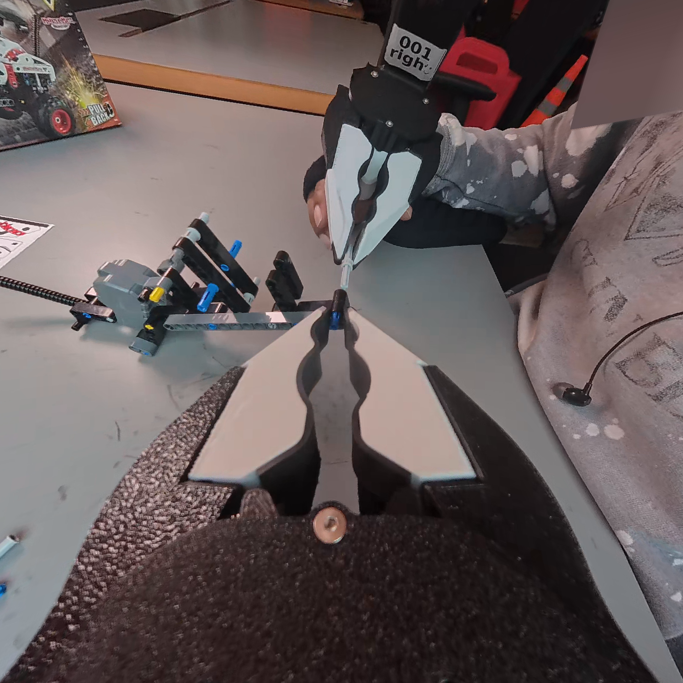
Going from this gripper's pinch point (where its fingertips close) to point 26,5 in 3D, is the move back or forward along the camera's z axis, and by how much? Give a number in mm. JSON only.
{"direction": "forward", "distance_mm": 144}

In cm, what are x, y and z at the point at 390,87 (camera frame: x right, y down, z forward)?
(3.7, -19.4, 21.9)

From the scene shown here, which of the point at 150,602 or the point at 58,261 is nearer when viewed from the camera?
the point at 150,602

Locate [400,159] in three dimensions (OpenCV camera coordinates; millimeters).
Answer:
(43, -134, 212)

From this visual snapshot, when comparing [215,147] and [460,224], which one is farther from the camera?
[215,147]

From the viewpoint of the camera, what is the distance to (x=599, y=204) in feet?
0.773

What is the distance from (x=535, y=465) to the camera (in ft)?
0.630

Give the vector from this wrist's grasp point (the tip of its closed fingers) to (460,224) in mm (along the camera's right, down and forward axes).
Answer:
(138, -120, 179)

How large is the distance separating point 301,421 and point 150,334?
17.1cm

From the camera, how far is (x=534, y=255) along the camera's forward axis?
1.336ft

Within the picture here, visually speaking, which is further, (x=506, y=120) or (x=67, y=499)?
(x=506, y=120)

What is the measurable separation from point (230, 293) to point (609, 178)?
1.027ft

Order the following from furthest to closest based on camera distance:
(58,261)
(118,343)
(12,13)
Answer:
(12,13), (58,261), (118,343)

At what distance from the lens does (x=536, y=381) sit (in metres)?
0.221

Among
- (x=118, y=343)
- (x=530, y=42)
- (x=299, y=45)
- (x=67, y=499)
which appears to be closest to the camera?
(x=67, y=499)

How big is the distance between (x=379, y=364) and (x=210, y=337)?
0.168 meters

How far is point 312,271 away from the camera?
28.1 centimetres

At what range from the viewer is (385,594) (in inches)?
1.72

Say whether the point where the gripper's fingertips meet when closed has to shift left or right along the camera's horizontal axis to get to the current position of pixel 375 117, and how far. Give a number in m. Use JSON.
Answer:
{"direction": "right", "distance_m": 0.025}

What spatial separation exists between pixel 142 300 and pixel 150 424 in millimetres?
76

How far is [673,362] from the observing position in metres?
0.157

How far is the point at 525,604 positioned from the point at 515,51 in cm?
135.4

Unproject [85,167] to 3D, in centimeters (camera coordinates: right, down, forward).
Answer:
(-30.4, -20.7, 34.0)

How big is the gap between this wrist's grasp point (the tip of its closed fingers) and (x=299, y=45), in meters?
0.974

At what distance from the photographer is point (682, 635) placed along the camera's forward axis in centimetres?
15.9

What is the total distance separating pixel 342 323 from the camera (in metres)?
0.151

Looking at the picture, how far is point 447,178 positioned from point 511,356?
0.208 meters
